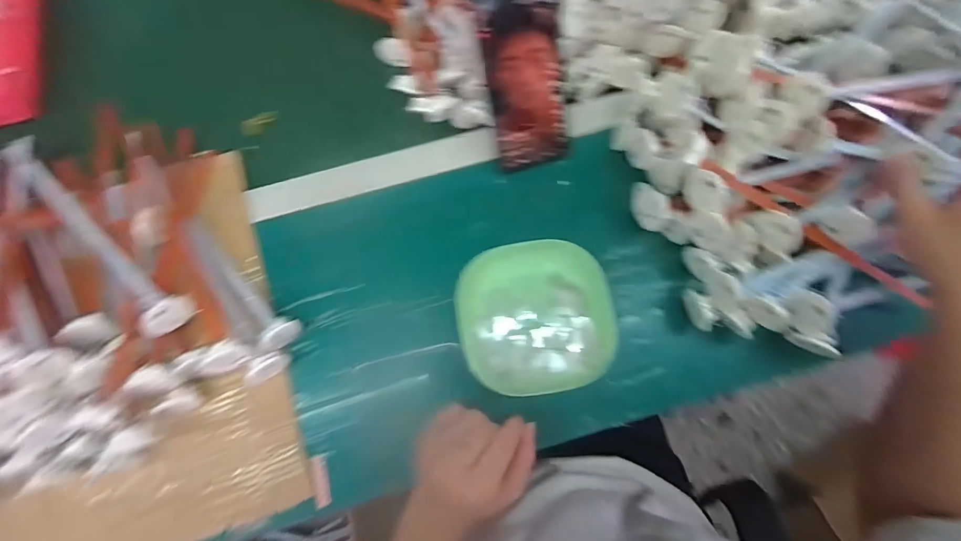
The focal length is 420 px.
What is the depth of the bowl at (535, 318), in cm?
42.1
